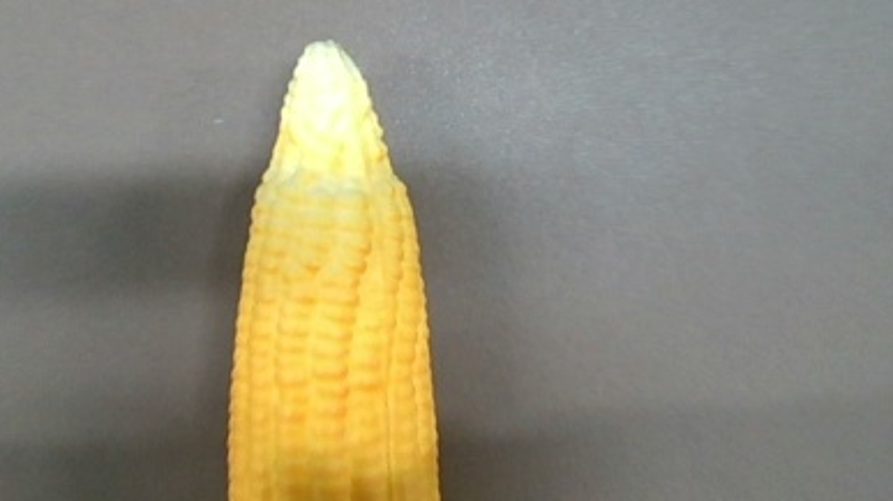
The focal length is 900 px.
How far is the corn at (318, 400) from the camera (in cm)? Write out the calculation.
Real span: about 4.2 cm
Edge pixels: (232, 402), (433, 399)
Span in the image = sqrt((433 - 232)^2 + (402 - 399)^2) = 201 px
Depth = focal length * real span / span in the image = 900 * 4.2 / 201 = 18.8 cm
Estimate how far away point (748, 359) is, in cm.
22.2
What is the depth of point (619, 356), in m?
0.22
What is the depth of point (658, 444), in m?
0.22
